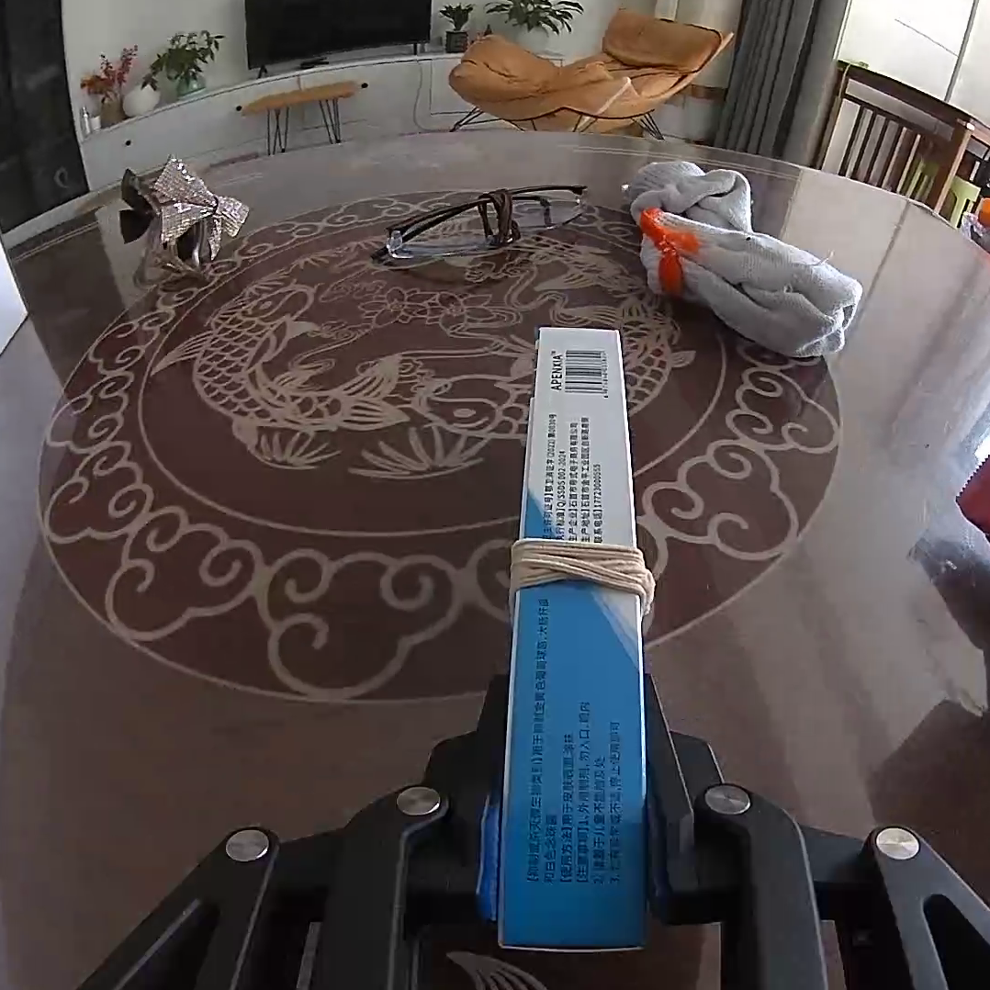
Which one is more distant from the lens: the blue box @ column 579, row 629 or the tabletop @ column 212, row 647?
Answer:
the tabletop
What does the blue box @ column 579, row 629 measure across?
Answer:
0.8 inches
